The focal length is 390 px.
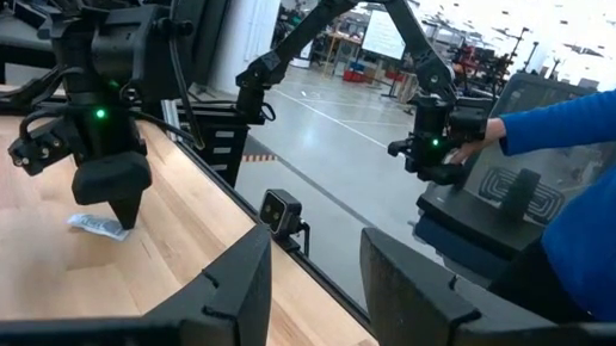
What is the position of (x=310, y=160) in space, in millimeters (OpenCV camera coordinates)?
(16, -85, 2643)

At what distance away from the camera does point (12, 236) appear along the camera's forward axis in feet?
1.01

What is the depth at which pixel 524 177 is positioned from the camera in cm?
151.7

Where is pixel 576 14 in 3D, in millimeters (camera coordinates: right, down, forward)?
(2229, -1319, 3339)

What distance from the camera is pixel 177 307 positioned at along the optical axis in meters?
0.06

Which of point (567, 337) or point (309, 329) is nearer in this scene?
point (567, 337)

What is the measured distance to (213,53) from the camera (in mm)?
3882

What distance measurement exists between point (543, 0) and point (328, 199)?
278.3 cm

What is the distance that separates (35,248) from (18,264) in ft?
0.07

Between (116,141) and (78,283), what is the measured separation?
0.12 meters

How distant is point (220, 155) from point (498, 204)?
1183 millimetres

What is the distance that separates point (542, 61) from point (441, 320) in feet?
13.66

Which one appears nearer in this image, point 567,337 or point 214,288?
point 567,337

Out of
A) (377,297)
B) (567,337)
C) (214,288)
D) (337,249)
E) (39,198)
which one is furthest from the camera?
(337,249)

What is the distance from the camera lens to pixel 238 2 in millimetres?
3646

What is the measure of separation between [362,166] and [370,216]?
0.67 metres

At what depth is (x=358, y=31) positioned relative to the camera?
4.36 m

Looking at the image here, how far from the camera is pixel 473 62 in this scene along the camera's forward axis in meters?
3.84

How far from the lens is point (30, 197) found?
0.36 metres

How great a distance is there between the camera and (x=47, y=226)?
330mm

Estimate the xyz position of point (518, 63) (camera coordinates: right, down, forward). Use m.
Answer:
(1.920, -0.998, 3.634)

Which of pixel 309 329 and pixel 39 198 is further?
pixel 39 198

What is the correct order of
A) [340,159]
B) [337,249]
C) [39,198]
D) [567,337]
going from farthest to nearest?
[340,159] → [337,249] → [39,198] → [567,337]
